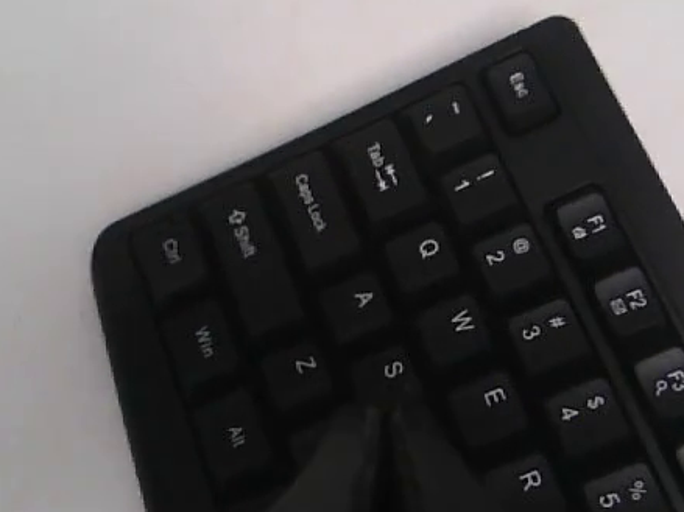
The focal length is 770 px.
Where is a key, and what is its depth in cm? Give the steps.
Pixel: (253, 262)
Edges: (225, 190), (278, 330)
Size in pixels = sqrt((278 - 225)**2 + (330 - 190)**2) = 150 px
True size ~ 3.9 cm
Distance from the camera = focal length * true size / size in pixels = 770 * 3.9 / 150 = 20.0 cm
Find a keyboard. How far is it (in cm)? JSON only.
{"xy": [474, 245], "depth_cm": 17.9}
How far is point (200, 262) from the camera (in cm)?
19.0
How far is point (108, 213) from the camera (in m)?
0.218
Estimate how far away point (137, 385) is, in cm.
19.2
